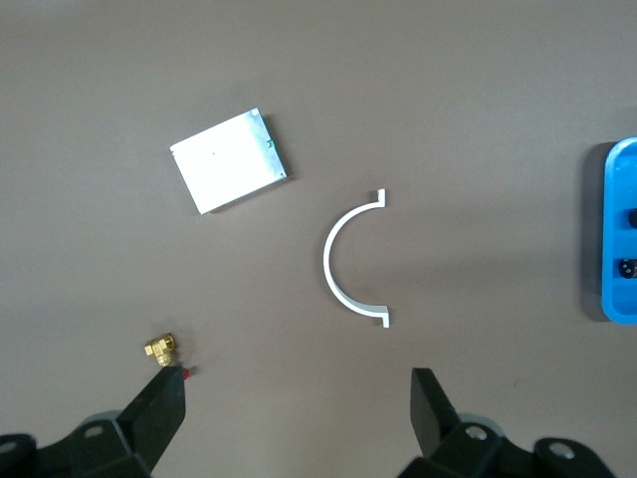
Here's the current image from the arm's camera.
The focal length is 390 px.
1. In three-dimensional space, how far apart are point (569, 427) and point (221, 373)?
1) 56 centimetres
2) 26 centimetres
1)
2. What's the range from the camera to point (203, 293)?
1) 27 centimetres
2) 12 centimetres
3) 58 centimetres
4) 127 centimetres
3)
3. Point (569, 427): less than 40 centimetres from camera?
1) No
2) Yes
1)
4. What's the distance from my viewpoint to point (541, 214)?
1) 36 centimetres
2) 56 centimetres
2)
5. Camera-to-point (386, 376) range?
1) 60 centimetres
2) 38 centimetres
1)
